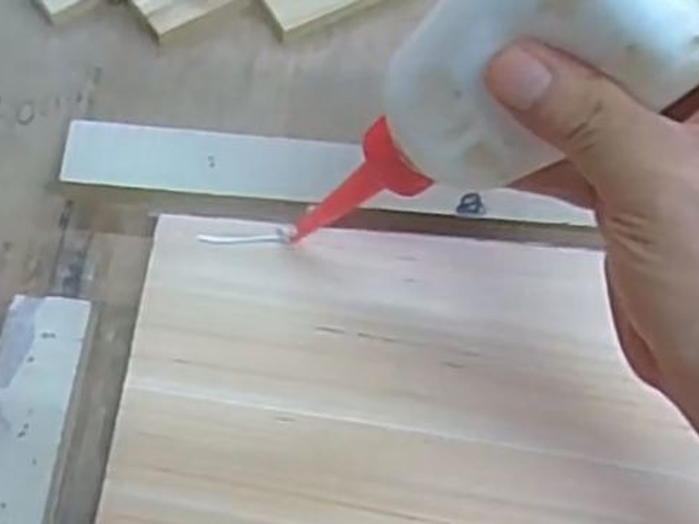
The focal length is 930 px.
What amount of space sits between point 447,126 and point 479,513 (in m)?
0.142

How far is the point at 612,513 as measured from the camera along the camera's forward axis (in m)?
0.342

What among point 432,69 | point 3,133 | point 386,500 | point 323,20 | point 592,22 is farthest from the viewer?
point 323,20

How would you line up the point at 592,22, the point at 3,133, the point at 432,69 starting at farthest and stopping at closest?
the point at 3,133 → the point at 432,69 → the point at 592,22

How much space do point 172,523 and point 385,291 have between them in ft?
0.396

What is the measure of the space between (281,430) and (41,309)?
0.331 ft

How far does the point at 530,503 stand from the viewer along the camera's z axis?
338 mm

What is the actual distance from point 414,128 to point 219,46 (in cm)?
16.2

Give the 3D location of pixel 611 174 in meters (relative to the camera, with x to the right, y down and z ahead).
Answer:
(0.069, -0.023, 0.252)

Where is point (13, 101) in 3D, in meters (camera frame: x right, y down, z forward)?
(-0.146, -0.070, 0.396)

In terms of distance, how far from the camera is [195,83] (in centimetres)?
41.2

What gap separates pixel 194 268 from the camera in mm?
364

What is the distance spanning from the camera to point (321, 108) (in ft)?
1.346

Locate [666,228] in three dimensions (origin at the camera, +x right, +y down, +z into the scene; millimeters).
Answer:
(82, -9, 246)

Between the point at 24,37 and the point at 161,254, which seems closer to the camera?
the point at 161,254

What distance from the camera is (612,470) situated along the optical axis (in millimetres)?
346

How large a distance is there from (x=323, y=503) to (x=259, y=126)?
168 millimetres

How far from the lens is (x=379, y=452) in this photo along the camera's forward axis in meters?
0.338

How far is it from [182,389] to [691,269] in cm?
18.5

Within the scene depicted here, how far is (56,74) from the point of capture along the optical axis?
15.94 inches

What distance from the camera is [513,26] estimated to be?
257 mm

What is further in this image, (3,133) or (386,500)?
(3,133)

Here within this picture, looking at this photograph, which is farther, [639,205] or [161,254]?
[161,254]
